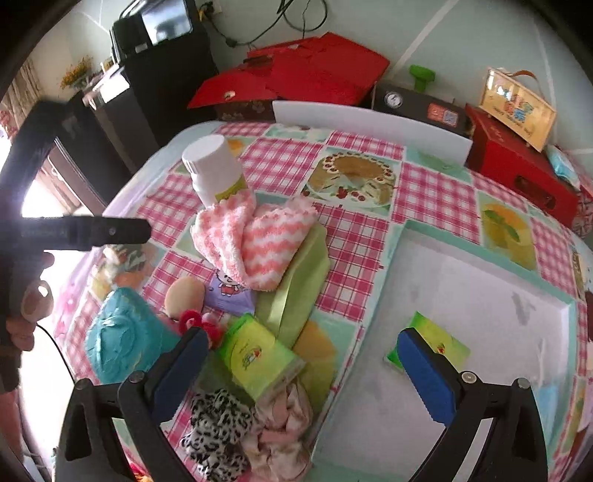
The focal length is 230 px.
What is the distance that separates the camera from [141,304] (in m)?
0.137

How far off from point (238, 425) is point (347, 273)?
0.167 metres

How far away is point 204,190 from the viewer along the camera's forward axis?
219 millimetres

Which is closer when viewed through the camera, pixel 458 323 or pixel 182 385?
pixel 182 385

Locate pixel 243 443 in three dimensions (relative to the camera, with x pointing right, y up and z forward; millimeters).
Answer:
(-44, -140, 130)

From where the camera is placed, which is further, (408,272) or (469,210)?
(469,210)

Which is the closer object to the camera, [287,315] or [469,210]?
[287,315]

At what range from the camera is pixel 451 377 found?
0.062 meters

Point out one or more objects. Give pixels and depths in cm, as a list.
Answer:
- pink zigzag towel [256,241]: 20.3 cm
- green cloth [300,281]: 20.3 cm
- white bottle [215,169]: 20.2 cm
- white tray [481,281]: 19.0 cm

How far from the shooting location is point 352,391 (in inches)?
6.31

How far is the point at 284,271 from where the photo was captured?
201mm

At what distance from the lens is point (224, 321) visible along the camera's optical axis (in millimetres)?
206

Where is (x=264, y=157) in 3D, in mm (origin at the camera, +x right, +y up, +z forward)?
(-56, 164, 329)

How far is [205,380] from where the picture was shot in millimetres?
180

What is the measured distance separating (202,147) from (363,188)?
19.7 centimetres

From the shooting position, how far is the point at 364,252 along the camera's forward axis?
0.229m

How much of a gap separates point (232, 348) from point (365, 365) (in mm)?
110

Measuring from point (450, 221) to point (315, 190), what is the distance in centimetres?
17.7
